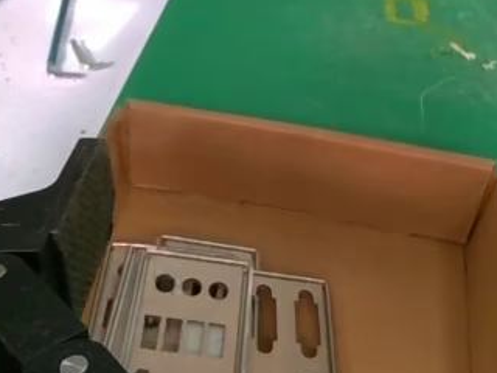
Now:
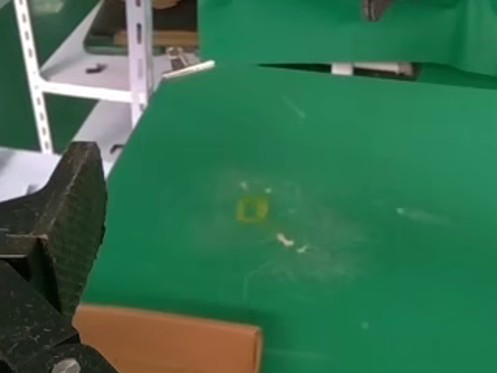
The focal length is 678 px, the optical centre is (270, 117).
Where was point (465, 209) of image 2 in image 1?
out of view
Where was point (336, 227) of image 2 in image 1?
out of view
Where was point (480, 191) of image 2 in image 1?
out of view
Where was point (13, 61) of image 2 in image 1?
out of view
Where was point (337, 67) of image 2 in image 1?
out of view
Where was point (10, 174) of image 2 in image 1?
out of view
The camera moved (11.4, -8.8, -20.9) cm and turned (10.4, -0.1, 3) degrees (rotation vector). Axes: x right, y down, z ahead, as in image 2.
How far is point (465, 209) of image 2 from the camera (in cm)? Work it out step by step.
In image 1: out of view, so can't triangulate
Estimated depth ≈ 70.5 cm
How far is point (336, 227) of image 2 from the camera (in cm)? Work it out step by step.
In image 1: out of view, so can't triangulate
Estimated depth ≈ 67.3 cm
